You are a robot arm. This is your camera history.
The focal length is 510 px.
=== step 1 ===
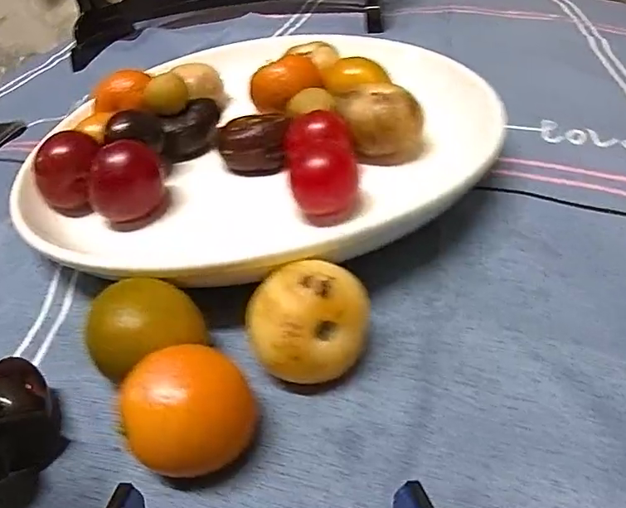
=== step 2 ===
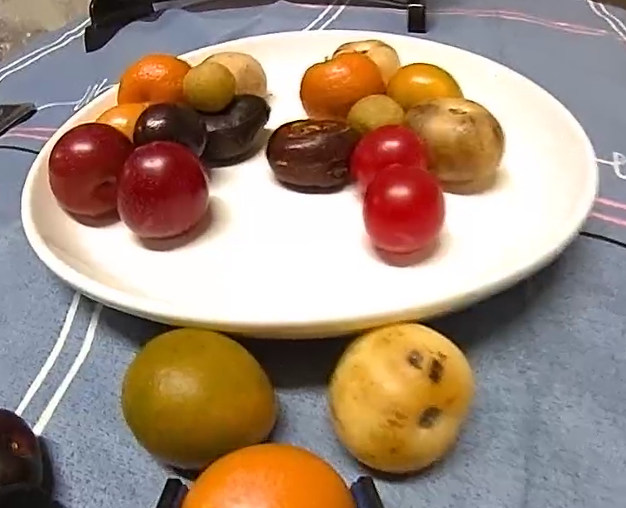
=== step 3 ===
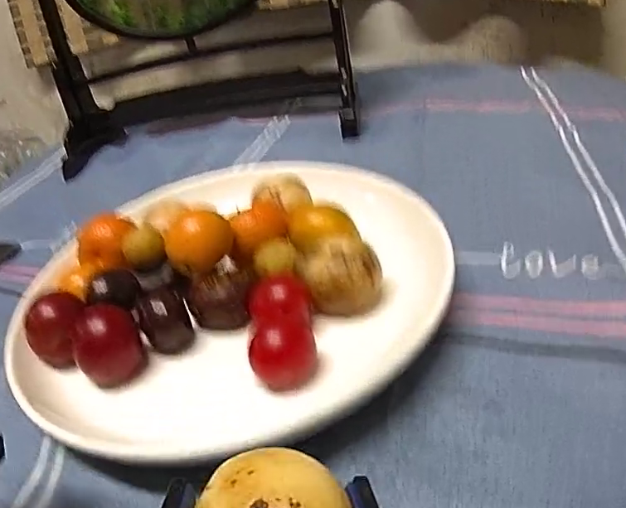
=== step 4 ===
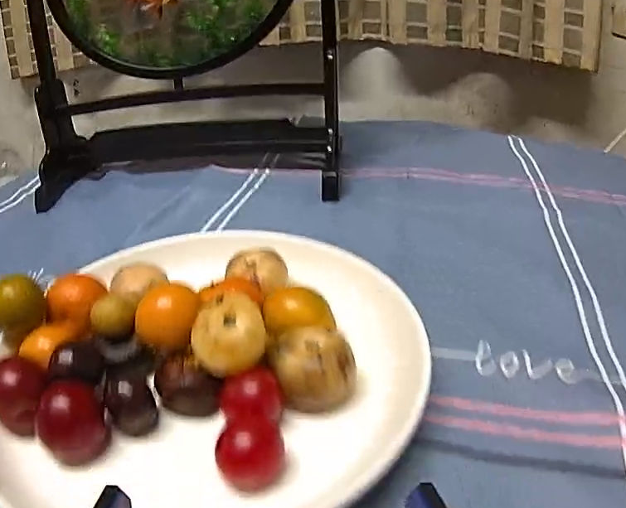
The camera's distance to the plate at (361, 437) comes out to 23 cm.
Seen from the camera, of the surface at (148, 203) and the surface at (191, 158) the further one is the surface at (191, 158).
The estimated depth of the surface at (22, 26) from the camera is 114 cm.
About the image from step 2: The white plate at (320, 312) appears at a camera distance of 13 cm.
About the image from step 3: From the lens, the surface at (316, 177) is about 36 cm away.
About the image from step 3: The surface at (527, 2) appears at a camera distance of 98 cm.
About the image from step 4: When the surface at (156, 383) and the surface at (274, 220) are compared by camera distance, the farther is the surface at (274, 220).
